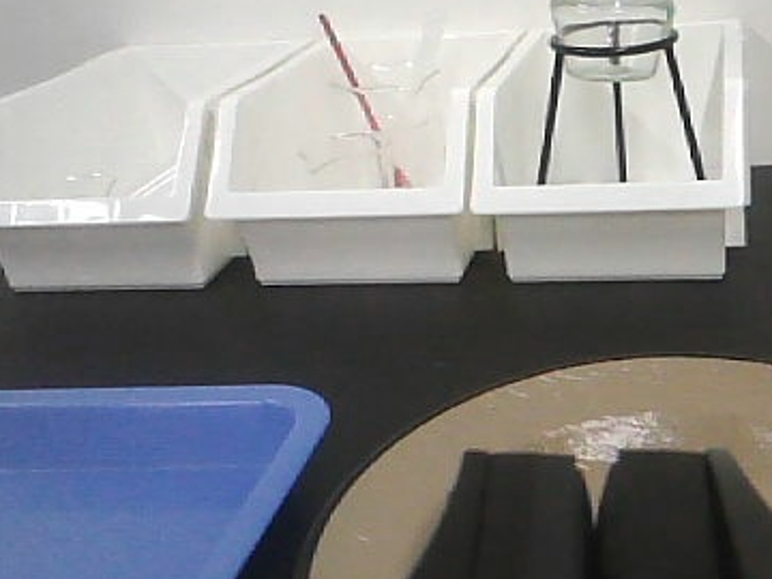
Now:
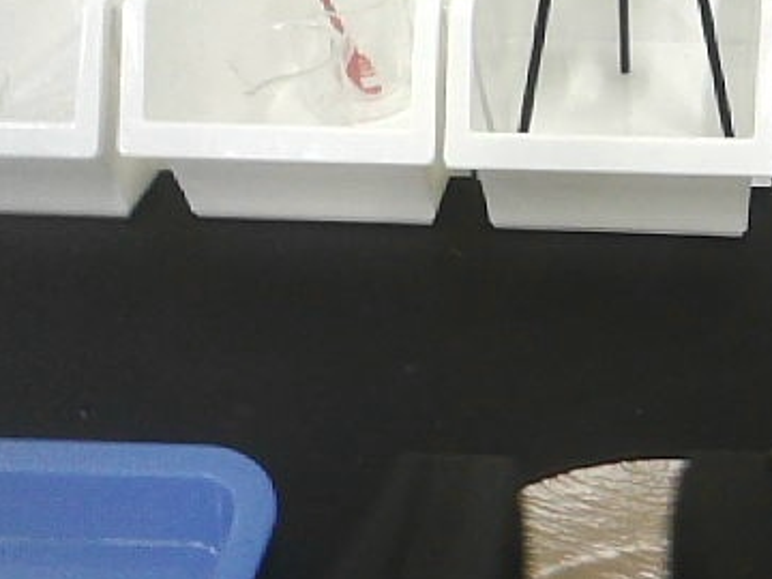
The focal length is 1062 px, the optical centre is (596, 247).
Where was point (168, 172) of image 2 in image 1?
[240, 256]
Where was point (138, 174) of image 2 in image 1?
[215, 254]
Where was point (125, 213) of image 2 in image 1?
[201, 284]
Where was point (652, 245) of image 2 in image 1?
[646, 286]
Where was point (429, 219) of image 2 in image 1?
[457, 277]
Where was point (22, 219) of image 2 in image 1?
[113, 292]
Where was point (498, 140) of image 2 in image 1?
[515, 191]
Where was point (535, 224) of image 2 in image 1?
[547, 275]
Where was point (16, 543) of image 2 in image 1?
[105, 476]
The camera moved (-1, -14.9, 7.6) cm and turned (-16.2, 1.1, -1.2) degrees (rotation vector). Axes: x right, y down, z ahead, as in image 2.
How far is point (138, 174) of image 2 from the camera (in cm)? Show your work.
Same point in image 1: (215, 254)
Lens distortion: small
With the camera's turn undone = (215, 254) rotated by (16.2, -1.1, 1.2) degrees = (179, -64)
Shift in y = -64 - 174 = -238 px
Pixels from centre = -64 - 247 = -311 px
Depth = (focal length · move down - pixels from centre · move ahead) / shift = (1062 · (-14.9) - (-311) · 7.6) / (-238) = (-15823.8 - (-2363.6)) / (-238) = -13460.2 / (-238) = 56.6 cm
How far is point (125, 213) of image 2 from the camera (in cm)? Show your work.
Same point in image 1: (201, 284)
Lens distortion: small
With the camera's turn undone = (201, 284) rotated by (16.2, -1.1, 1.2) degrees = (167, -32)
Shift in y = -32 - 213 = -245 px
Pixels from centre = -32 - 247 = -279 px
Depth = (focal length · move down - pixels from centre · move ahead) / shift = (1062 · (-14.9) - (-279) · 7.6) / (-245) = (-15823.8 - (-2120.4)) / (-245) = -13703.4 / (-245) = 55.9 cm
